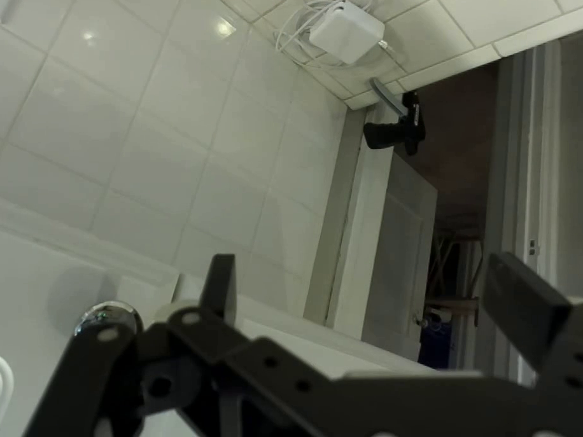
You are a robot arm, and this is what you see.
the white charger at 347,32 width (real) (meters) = 0.084
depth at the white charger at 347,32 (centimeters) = 63.9
